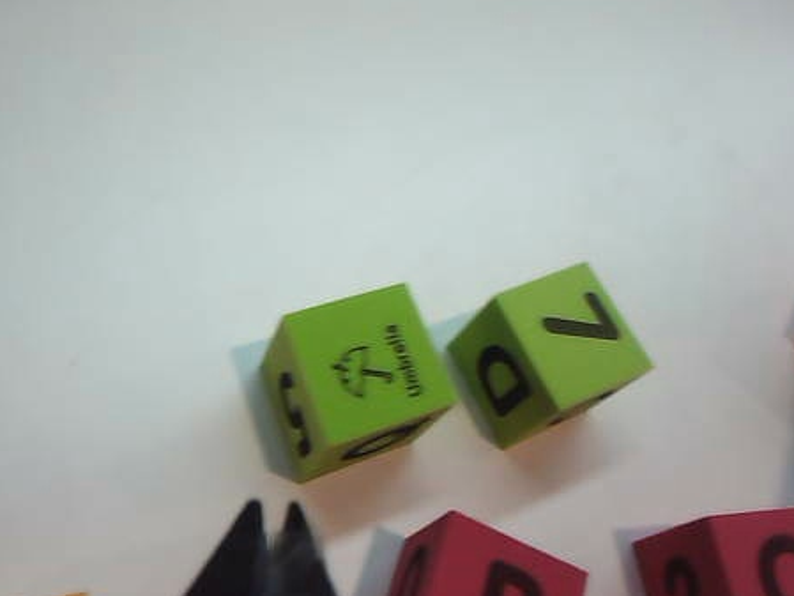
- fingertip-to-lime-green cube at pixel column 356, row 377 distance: 19.1 cm.
